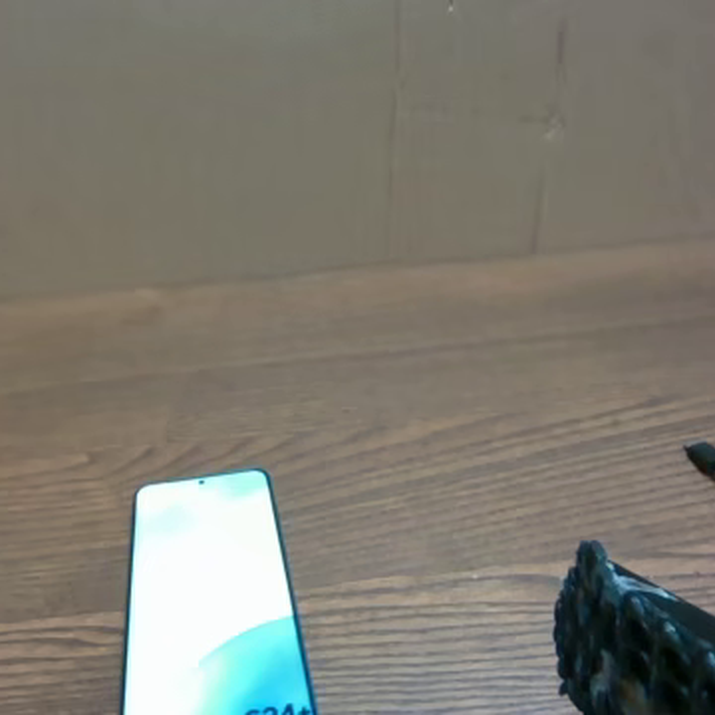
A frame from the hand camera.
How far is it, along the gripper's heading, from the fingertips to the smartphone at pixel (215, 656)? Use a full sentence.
Only counting the approach direction, the smartphone is forward of the fingertip plane by 4 inches.
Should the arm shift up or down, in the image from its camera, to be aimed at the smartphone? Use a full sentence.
As shown by the wrist cam, the gripper reaches the smartphone in aim by moving down.
